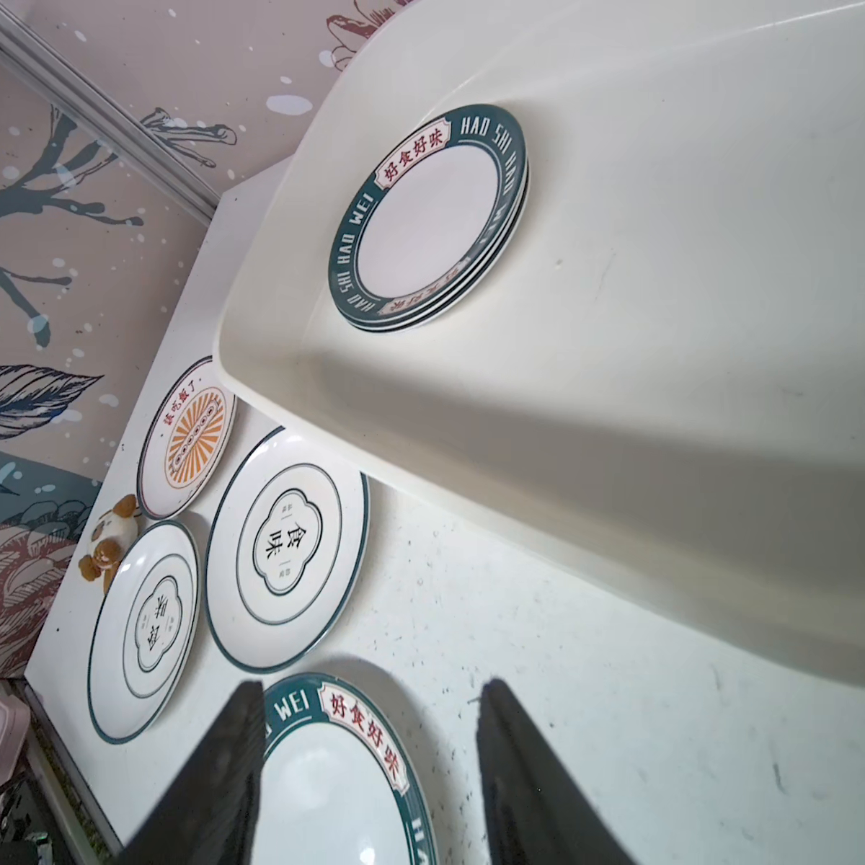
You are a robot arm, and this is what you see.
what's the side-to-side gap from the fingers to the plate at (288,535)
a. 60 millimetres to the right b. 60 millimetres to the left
b
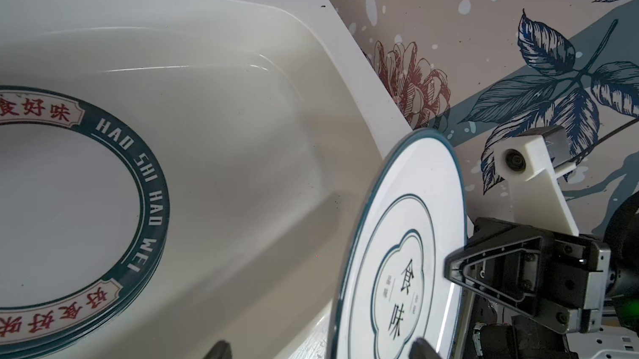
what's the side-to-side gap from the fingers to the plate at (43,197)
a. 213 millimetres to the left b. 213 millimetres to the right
a
